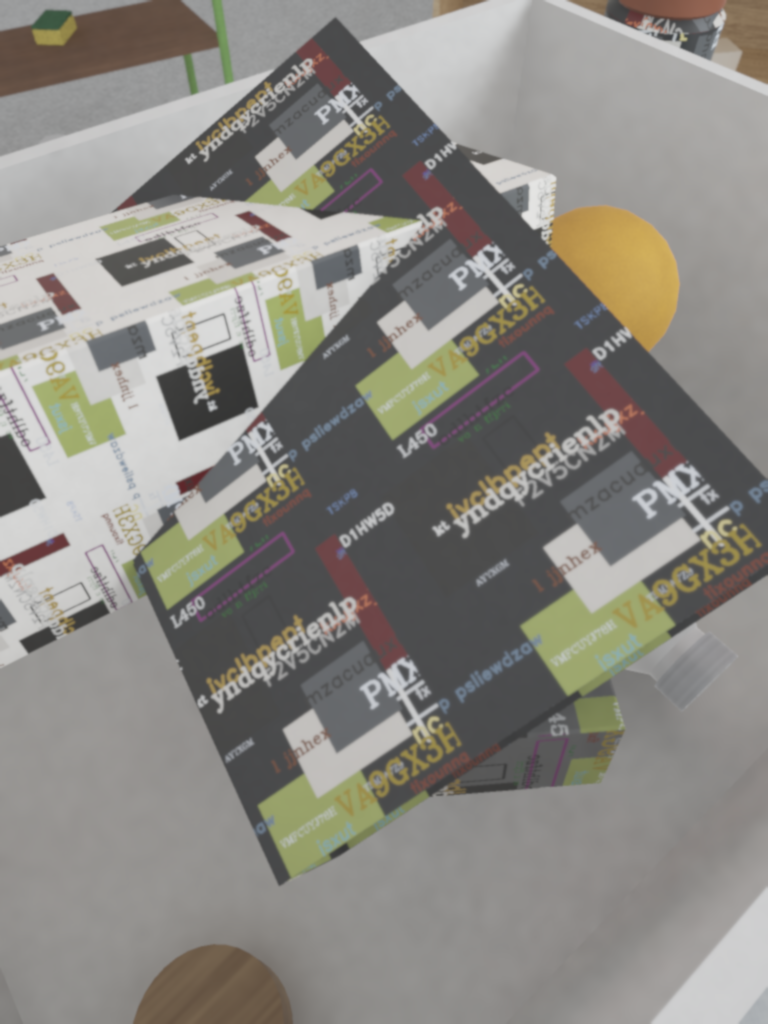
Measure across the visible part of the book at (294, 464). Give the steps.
Physical size ≈ 12.7 cm
Endpoints: (135, 569), (578, 278)
Apparent size = √((578 − 135)² + (569 − 278)²) = 530 px
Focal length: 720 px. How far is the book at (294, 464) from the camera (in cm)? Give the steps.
Depth = focal length × physical size ÷ apparent size = 720 × 12.7 ÷ 530 = 17.3 cm
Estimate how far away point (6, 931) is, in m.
0.254
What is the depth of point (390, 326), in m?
0.174
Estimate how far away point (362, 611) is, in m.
0.159
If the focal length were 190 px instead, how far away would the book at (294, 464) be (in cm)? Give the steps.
Depth = focal length × physical size ÷ apparent size = 190 × 12.7 ÷ 530 = 4.6 cm
